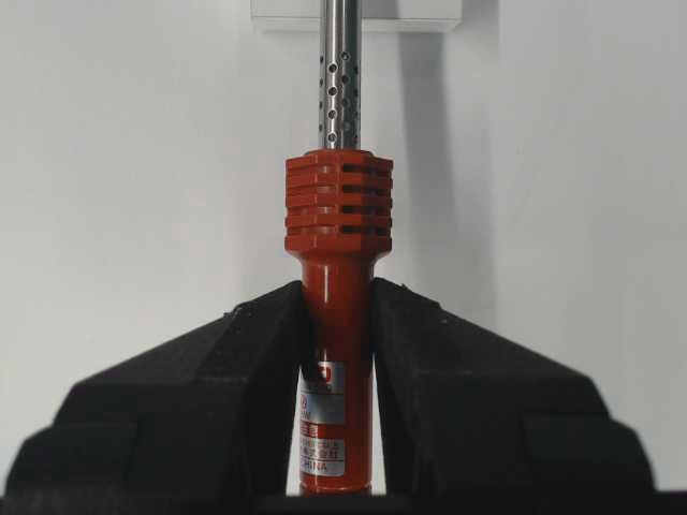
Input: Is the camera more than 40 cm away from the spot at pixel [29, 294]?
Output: no
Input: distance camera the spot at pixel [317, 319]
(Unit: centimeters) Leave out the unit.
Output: 15.0
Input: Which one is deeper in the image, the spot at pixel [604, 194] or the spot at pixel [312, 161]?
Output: spot at pixel [604, 194]
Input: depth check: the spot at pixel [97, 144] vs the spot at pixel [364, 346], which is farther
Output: spot at pixel [97, 144]
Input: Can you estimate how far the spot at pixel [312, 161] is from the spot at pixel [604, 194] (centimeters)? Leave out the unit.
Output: 10.4
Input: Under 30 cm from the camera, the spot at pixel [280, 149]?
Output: yes
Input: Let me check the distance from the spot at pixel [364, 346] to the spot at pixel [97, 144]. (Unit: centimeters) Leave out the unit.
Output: 10.4
